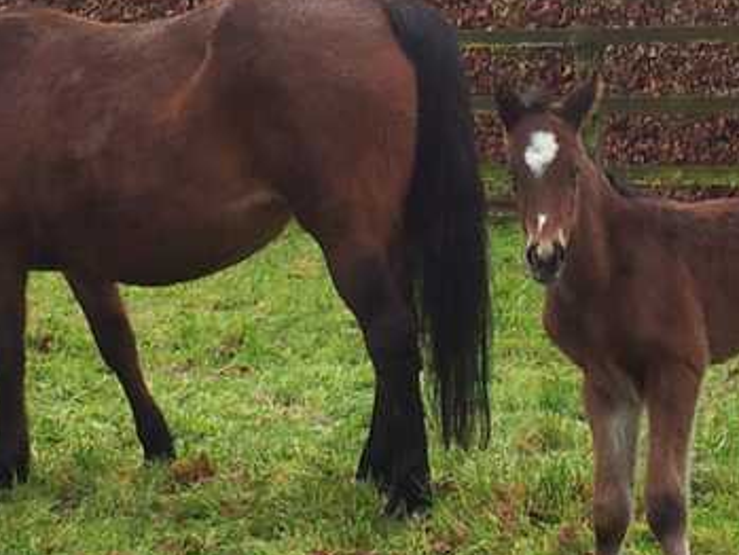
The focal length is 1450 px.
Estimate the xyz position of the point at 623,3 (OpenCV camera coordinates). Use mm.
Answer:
(1909, -2060, 10815)

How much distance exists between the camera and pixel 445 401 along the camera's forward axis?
5132 mm

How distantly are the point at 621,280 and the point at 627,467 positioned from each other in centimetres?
51

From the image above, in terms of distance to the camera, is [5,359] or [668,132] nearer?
[5,359]

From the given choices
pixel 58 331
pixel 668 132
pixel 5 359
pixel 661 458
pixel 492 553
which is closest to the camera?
pixel 661 458

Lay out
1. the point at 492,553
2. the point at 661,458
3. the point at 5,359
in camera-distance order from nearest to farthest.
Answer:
the point at 661,458 < the point at 492,553 < the point at 5,359

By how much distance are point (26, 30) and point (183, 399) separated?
1.93 meters

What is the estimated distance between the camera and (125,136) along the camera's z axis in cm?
531

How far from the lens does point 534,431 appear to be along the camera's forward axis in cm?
590

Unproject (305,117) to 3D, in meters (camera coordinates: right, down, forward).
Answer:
(-0.22, -0.56, 5.03)

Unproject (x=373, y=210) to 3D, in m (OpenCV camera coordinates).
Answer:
(0.01, -0.23, 5.05)

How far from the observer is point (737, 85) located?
10.5 metres

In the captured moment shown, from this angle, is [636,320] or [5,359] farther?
[5,359]

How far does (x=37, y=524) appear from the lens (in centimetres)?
512

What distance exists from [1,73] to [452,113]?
6.07 feet

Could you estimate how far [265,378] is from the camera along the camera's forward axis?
7.12 metres

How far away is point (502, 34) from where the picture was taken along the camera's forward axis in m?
10.3

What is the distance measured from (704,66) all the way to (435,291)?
6.13 meters

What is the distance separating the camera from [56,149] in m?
5.41

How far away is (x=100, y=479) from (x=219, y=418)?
0.88 m

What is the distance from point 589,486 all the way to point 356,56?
1725 millimetres

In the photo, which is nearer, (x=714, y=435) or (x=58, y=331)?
(x=714, y=435)

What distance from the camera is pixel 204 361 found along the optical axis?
7580mm
